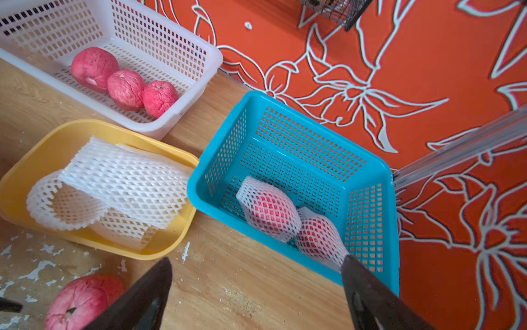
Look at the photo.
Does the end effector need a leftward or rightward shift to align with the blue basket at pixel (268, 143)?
right
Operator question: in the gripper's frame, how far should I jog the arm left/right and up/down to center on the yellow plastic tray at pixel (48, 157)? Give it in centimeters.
32.7 cm to the left; 3.5 cm down
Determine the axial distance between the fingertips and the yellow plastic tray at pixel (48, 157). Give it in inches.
roughly 7.5 in
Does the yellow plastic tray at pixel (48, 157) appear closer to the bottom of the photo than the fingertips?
no
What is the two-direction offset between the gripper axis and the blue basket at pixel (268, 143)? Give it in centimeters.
2.1 cm to the right; 8.1 cm down
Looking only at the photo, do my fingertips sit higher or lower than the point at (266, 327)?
higher
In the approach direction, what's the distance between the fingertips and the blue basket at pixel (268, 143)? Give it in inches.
roughly 14.4 in
